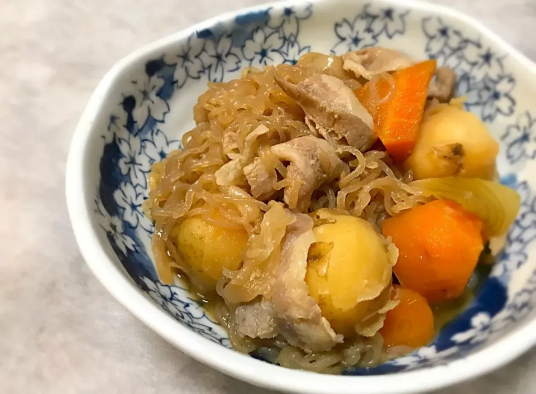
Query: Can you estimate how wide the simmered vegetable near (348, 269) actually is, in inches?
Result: 1.6 inches
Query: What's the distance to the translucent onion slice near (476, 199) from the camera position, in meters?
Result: 0.253 meters
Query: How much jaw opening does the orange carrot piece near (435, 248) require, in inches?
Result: 1.4 inches
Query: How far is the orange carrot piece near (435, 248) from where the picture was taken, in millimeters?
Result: 243 millimeters
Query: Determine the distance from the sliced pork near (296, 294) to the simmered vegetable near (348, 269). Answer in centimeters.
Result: 1.9 centimeters
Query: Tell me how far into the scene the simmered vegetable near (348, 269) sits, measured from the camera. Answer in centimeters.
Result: 23.2 centimeters
